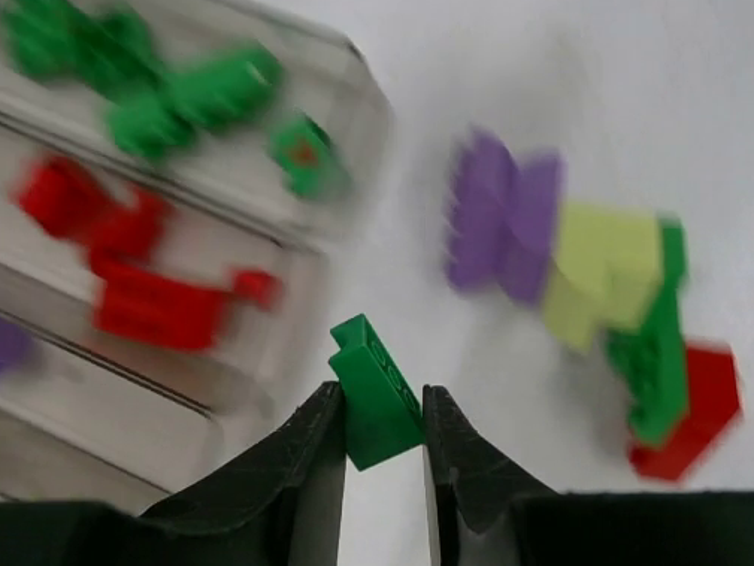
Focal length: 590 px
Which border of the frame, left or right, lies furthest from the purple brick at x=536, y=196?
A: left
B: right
A
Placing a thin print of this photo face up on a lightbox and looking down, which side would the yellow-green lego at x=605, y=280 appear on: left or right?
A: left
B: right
B
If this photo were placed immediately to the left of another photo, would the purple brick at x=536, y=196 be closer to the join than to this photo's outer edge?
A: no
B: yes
B
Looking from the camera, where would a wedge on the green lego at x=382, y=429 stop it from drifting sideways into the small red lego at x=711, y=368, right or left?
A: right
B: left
A
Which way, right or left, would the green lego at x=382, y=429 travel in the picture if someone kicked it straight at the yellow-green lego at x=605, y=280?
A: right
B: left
A
